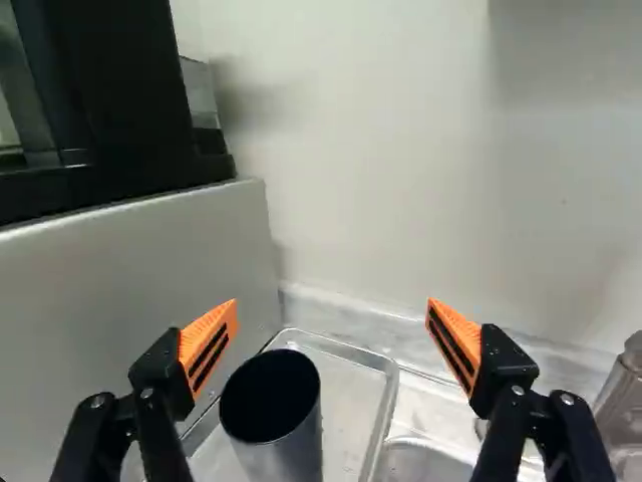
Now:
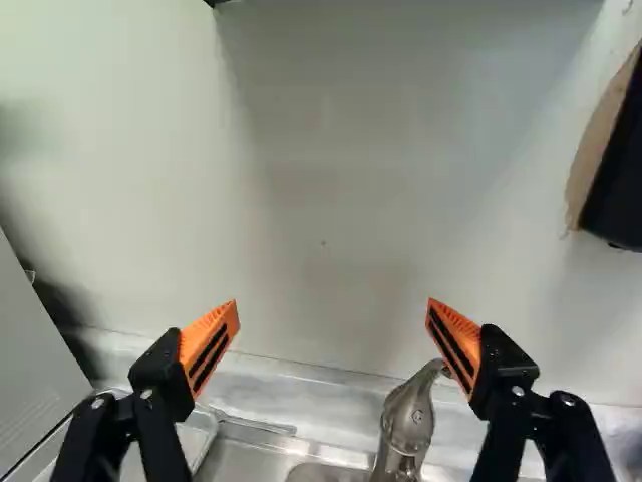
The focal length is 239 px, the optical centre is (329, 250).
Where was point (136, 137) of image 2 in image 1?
[384, 112]
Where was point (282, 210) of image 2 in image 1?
[509, 170]
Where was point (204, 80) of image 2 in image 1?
[465, 60]
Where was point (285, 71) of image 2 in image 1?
[548, 48]
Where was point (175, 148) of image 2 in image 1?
[417, 119]
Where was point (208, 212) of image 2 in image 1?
[429, 174]
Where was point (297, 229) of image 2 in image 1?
[520, 188]
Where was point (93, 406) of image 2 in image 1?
on the gripper
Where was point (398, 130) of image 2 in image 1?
out of view
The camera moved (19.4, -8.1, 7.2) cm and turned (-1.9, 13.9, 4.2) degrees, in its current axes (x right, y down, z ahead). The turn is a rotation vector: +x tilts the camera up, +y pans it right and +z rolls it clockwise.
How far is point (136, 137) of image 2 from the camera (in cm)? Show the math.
Same point in image 1: (384, 112)
Lens distortion: small
With the camera's turn undone = (384, 112) rotated by (1.9, -13.9, -4.2) degrees = (315, 103)
Shift in x = 315 - 136 = 179 px
Pixels from centre = 315 - 329 = -14 px
Depth = (focal length * move right - pixels from centre * move ahead) / shift = (239 * 19.4 - (-14) * 7.2) / 179 = (4636.6 - (-100.8)) / 179 = 4737.4 / 179 = 26.5 cm
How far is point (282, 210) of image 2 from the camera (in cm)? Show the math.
Same point in image 1: (509, 170)
Lens distortion: small
With the camera's turn undone = (509, 170) rotated by (1.9, -13.9, -4.2) degrees = (427, 163)
Shift in x = 427 - 282 = 145 px
Pixels from centre = 427 - 329 = 98 px
Depth = (focal length * move right - pixels from centre * move ahead) / shift = (239 * 19.4 - 98 * 7.2) / 145 = (4636.6 - 705.6) / 145 = 3931 / 145 = 27.1 cm
